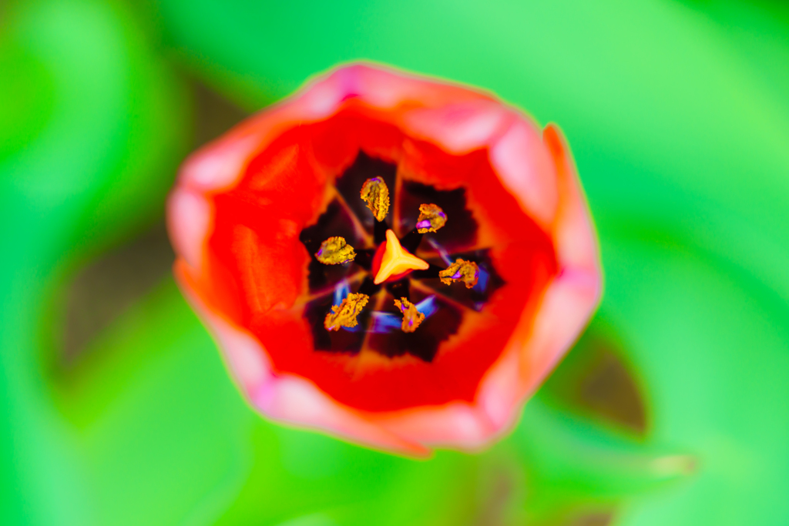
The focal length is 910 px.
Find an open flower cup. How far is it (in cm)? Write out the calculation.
Position in the image: (388, 257)
Edge pixels: (167, 209), (596, 301)
Size in the image = sqrt((596 - 167)^2 + (301 - 209)^2) = 439 px
True size ≈ 5.6 cm
Depth = focal length * true size / size in the image = 910 * 5.6 / 439 = 11.6 cm
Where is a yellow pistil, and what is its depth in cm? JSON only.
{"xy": [397, 260], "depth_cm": 11.8}
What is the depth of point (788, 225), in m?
0.118
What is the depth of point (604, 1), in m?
0.114
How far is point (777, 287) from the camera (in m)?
0.119
